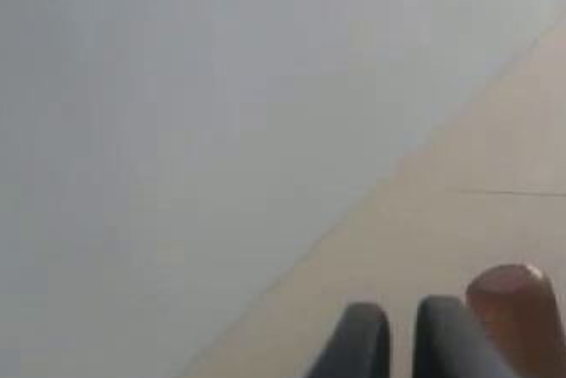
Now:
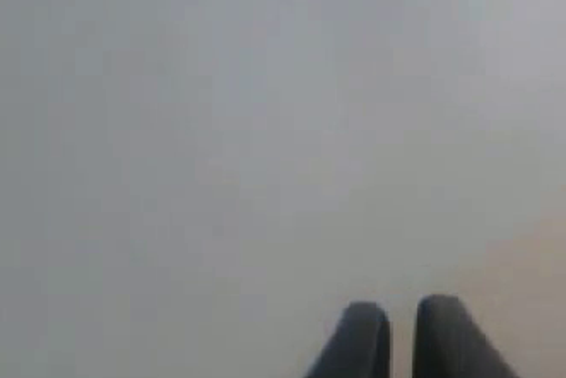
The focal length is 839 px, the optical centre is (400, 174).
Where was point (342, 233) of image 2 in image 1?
[252, 145]
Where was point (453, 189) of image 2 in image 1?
[367, 87]
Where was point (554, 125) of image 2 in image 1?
[465, 12]
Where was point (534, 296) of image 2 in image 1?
[460, 189]
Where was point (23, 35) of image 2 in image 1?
out of view
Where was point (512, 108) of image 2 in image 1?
out of view
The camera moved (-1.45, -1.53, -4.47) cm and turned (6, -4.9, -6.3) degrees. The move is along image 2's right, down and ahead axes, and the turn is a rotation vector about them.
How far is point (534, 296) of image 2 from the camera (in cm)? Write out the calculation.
Match in image 1: (460, 189)
Lens distortion: small
With the camera's turn undone = (460, 189) rotated by (-6, 4.9, 6.3) degrees = (526, 288)
Shift in x = 526 − 534 = -8 px, too small to triangulate
Depth ≈ 100.1 cm
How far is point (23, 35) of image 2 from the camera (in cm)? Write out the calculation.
Match in image 1: out of view, so can't triangulate
Depth ≈ 60.2 cm
